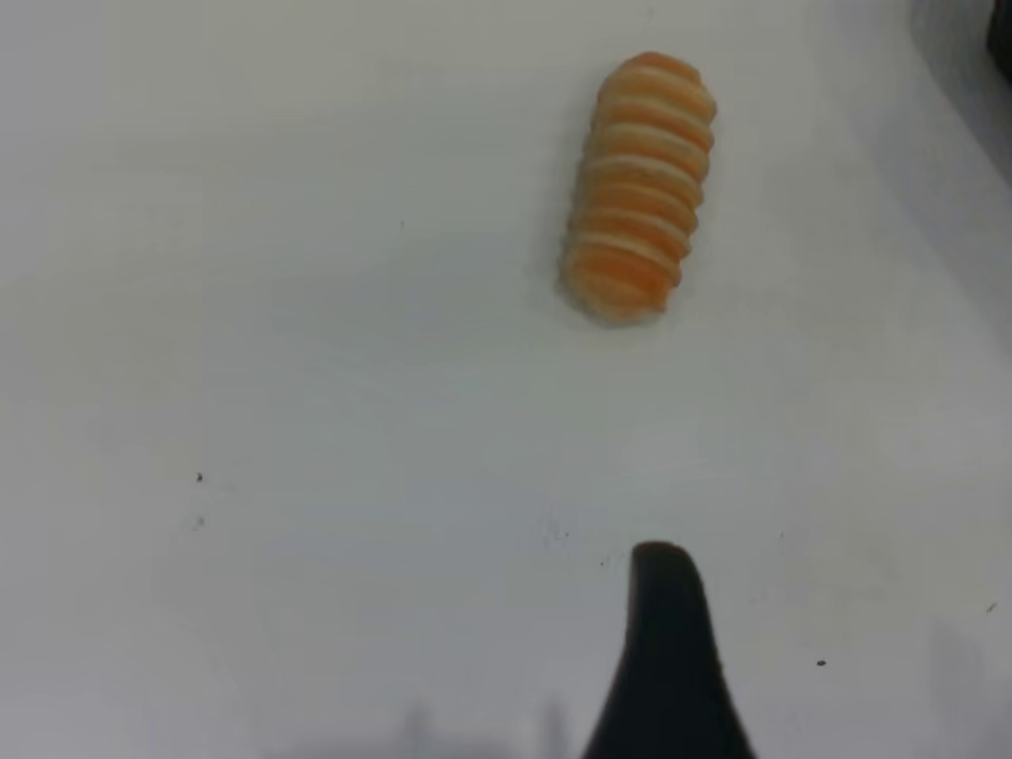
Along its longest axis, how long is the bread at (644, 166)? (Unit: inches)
5.7 inches
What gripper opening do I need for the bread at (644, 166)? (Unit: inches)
2.5 inches
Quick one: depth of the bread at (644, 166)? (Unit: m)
0.481 metres
